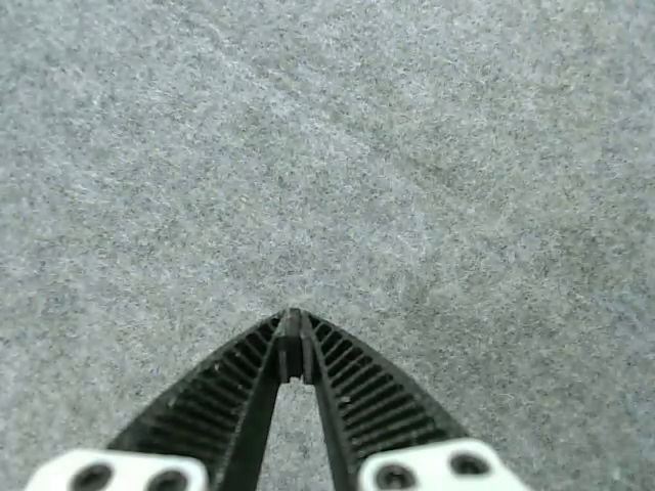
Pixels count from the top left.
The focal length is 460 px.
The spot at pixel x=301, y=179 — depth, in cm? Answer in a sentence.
Seen from the camera, the spot at pixel x=301, y=179 lies at a depth of 19.2 centimeters.

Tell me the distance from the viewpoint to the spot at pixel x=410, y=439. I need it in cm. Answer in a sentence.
In camera coordinates, the spot at pixel x=410, y=439 has a depth of 8.1 centimeters.

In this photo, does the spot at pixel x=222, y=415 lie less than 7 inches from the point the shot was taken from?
yes

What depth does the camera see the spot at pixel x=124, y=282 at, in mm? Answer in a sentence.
Measured from the camera, the spot at pixel x=124, y=282 is 191 millimeters away.

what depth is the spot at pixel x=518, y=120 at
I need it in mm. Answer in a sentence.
In this image, the depth of the spot at pixel x=518, y=120 is roughly 190 millimeters.

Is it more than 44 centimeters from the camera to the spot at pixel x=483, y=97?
no

